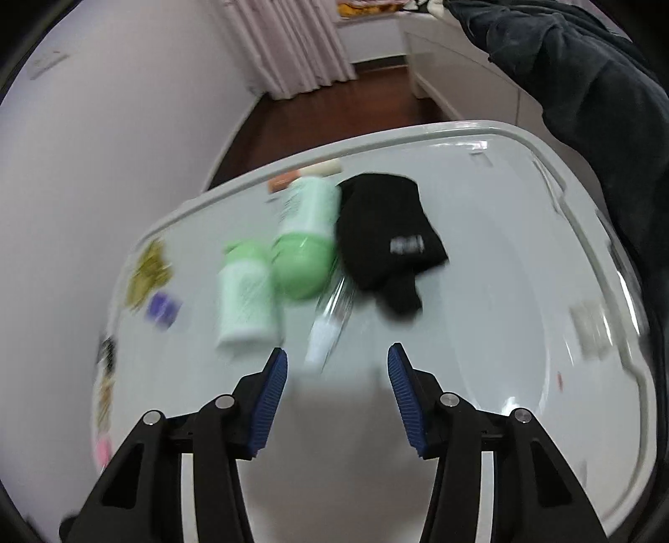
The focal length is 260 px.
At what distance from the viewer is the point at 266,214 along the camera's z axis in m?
0.258

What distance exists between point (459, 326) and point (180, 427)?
0.158 m

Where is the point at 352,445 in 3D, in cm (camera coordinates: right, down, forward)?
(0.9, 9.7, 13.9)

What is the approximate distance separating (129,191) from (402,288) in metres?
0.838

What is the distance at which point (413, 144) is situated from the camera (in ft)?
0.785

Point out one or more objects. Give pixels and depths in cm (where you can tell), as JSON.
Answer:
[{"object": "small clear tube", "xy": [330, 318]}, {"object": "black cloth", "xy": [384, 233], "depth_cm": 15.9}]

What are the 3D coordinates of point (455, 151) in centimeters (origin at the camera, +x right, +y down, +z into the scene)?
(12.2, -14.3, 21.7)

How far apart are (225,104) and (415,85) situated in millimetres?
992

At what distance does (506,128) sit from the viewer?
0.207 meters

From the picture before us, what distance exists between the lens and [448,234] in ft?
0.596

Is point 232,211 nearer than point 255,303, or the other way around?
point 255,303

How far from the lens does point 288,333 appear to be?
0.188 meters

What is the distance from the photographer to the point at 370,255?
0.152 metres

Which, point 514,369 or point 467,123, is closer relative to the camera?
point 514,369

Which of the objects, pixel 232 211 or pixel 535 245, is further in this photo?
pixel 232 211

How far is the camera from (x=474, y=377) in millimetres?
134

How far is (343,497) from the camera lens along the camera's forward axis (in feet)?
0.403

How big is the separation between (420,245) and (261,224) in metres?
0.166
